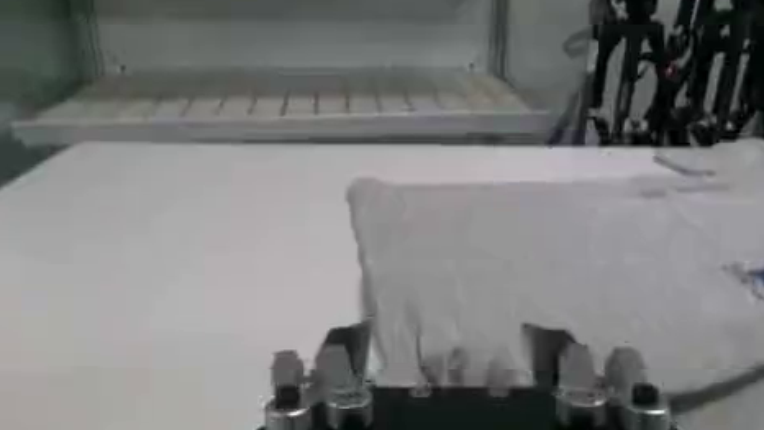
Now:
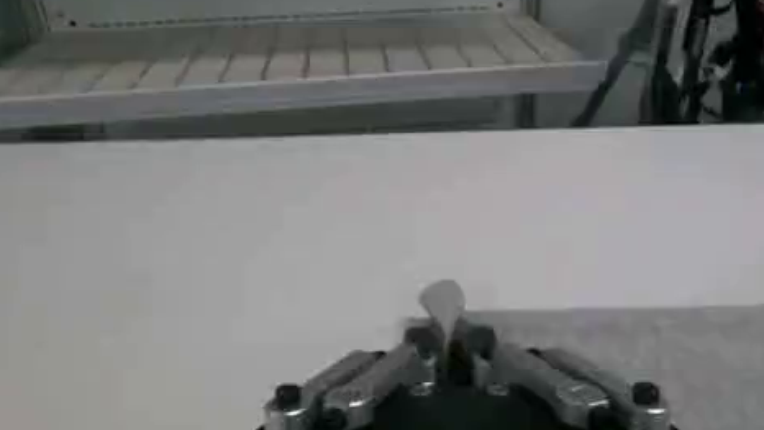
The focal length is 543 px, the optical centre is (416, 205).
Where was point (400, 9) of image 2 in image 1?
[390, 66]
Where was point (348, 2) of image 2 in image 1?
[347, 59]
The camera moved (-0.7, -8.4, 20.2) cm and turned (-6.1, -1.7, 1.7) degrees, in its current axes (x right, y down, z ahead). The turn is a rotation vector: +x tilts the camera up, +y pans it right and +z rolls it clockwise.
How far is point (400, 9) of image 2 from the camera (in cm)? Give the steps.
Match in image 1: (390, 66)
Lens distortion: small
Corrected for the turn = (390, 66) rotated by (6.1, 1.7, -1.7) degrees = (400, 3)
Parallax in y = 3 - 9 = -6 px, too small to triangulate
Depth: about 105.0 cm
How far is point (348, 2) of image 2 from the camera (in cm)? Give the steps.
Match in image 1: (347, 59)
Lens distortion: small
Corrected for the turn = (347, 59) rotated by (6.1, 1.7, -1.7) degrees = (356, -2)
Parallax in x = 356 - 348 = 8 px, too small to triangulate
Depth: about 103.3 cm
